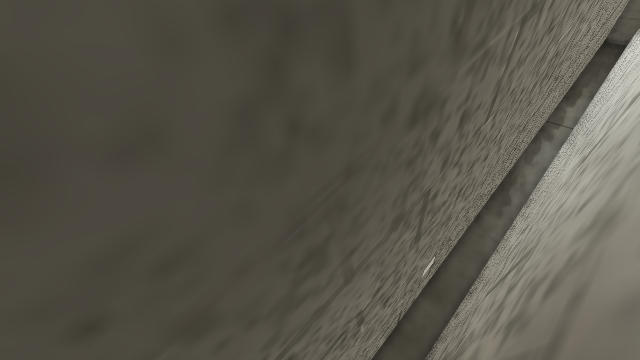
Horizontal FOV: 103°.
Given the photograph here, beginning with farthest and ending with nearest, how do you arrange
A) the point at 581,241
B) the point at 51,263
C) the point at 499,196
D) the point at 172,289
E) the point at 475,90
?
the point at 499,196
the point at 475,90
the point at 581,241
the point at 172,289
the point at 51,263

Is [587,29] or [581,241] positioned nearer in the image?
[581,241]

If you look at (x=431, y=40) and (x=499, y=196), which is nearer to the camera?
(x=431, y=40)

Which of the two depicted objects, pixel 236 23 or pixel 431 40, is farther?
pixel 431 40

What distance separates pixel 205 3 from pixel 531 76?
0.79 meters

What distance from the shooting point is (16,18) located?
6.8 centimetres

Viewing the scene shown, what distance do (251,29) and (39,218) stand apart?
10.7 cm

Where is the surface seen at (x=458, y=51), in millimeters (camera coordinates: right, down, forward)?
(144, -134, 269)

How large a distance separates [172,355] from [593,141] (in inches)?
26.82

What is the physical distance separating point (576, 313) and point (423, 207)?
0.36 metres

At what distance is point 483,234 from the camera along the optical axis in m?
1.40

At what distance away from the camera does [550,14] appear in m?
0.47

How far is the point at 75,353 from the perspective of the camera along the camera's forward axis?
125 mm

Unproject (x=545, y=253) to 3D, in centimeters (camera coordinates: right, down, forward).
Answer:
(23.6, 7.7, 27.0)

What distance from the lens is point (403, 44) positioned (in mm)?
195

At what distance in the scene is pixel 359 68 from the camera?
17.2 centimetres

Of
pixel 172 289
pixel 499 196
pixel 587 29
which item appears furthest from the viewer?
pixel 499 196

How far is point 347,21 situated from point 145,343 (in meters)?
0.22

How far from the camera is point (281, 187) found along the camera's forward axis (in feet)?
0.57

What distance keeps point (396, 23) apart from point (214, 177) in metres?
0.16

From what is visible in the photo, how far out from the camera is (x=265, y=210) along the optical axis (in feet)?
0.57

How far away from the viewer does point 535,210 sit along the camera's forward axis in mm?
661

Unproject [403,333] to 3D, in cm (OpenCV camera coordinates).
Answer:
(37.9, 69.6, 117.1)
